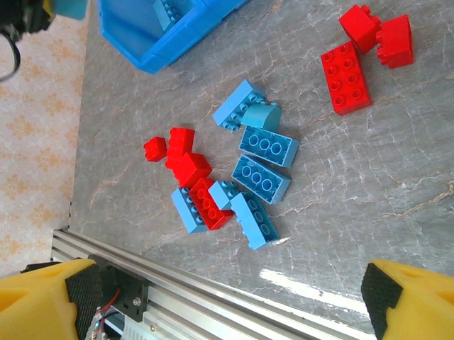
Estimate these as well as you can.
Q: To end up at the light blue lego at pixel (264, 180), should the blue brick at pixel (193, 221) be nudged left or right?
A: right
Q: Is the end effector positioned to the left of the red lego at pixel (347, 86)? Return a boolean.
A: true
Q: To widen the gap from the red lego at pixel (347, 86), which vertical direction should the gripper move in the picture?
A: down
Q: To land on the red lego at pixel (347, 86), should the light blue lego at pixel (264, 180) move up or down on screen?
A: up
